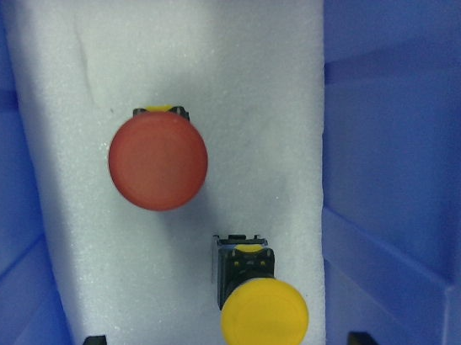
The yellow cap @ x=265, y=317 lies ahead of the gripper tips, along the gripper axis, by 0.7 centimeters.
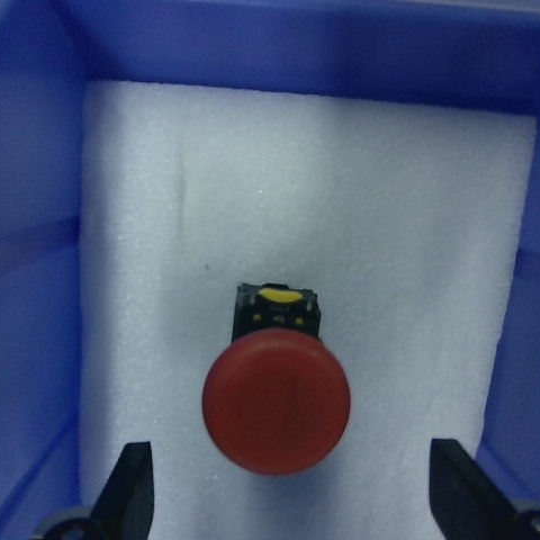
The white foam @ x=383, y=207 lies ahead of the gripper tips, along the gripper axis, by 5.1 centimeters.
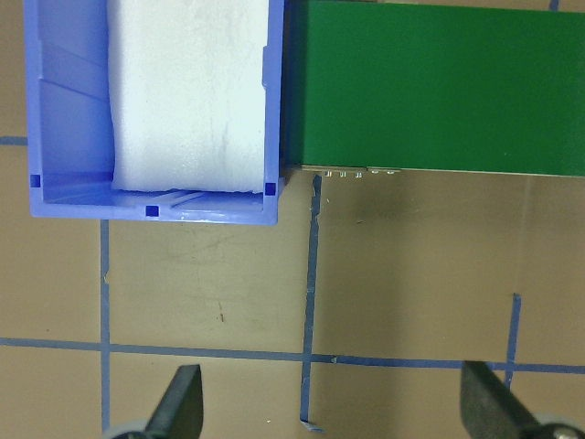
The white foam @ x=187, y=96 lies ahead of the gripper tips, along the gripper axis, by 28.9 centimeters.
